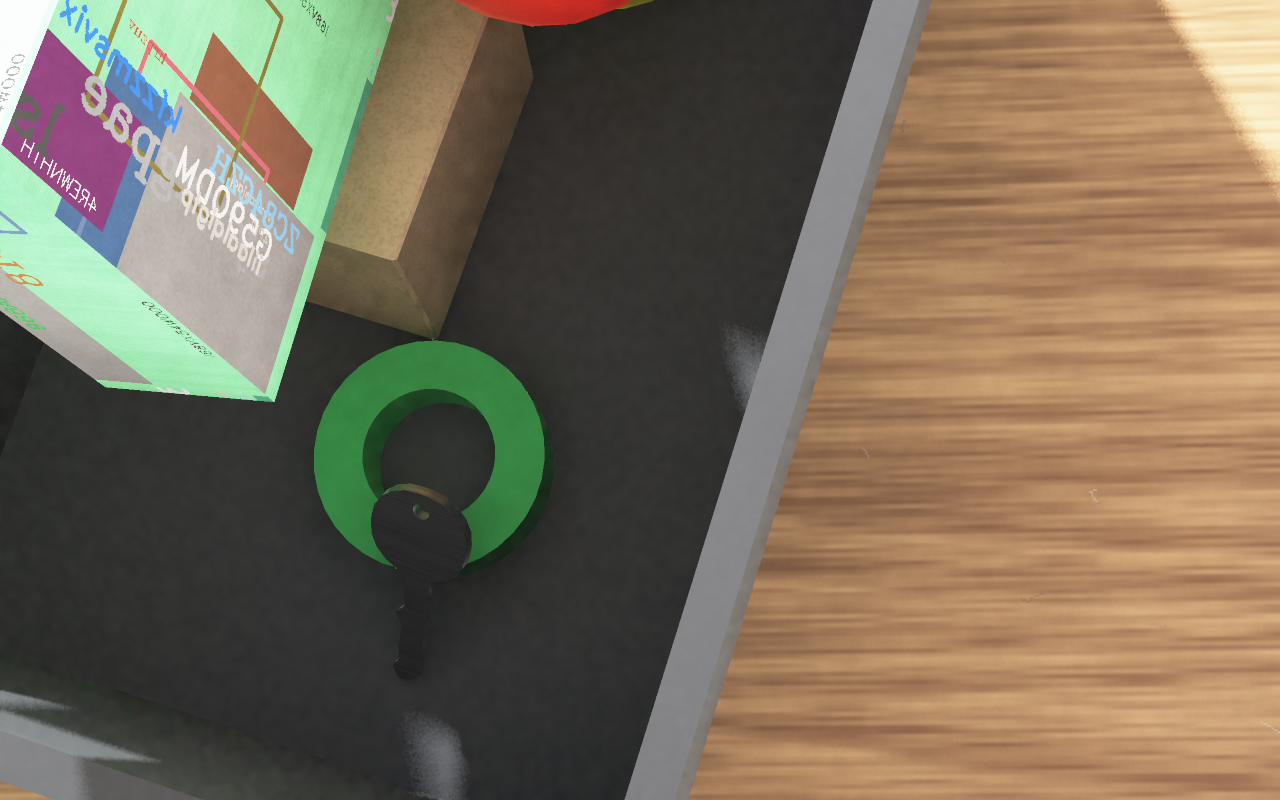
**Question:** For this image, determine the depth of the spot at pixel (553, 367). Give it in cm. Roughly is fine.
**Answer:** 41

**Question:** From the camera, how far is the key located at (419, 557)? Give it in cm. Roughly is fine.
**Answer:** 38

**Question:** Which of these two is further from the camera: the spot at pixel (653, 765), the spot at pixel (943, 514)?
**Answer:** spot at pixel (943, 514)

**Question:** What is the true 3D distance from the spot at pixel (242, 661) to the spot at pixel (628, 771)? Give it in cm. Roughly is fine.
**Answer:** 10

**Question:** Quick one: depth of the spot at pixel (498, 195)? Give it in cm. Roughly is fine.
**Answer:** 42

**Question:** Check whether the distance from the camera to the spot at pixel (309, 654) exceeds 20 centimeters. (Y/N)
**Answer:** Y

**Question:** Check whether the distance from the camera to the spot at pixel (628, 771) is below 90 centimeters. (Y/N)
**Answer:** Y

